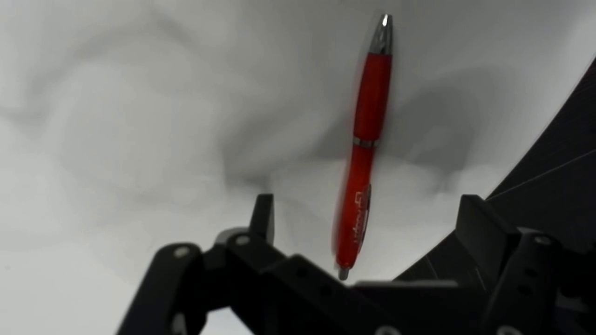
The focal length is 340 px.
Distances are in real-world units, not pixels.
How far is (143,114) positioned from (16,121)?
5.7 centimetres

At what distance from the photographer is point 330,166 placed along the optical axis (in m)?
0.177

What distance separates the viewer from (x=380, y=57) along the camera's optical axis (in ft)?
0.492

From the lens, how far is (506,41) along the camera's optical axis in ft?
0.511

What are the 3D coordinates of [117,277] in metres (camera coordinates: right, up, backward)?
(-0.106, -0.063, -0.198)

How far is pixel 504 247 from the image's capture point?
0.124 m

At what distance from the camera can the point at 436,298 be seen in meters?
0.091

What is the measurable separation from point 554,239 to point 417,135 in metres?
0.075

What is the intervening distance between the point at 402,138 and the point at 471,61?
4.7 centimetres

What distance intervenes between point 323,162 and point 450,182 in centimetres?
7.2

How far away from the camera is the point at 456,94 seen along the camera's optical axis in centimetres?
16.5

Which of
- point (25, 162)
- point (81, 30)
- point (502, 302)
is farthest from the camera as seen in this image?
point (25, 162)

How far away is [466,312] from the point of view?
0.085 meters

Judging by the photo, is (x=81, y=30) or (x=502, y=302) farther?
(x=81, y=30)

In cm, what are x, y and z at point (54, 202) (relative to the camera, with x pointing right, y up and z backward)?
(-12.6, -1.7, -17.5)

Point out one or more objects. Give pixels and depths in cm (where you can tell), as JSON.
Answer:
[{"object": "pen", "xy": [368, 111], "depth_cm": 16.0}, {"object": "dark floor", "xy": [559, 185]}]

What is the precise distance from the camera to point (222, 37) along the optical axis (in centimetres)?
14.7

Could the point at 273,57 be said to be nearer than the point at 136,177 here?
Yes
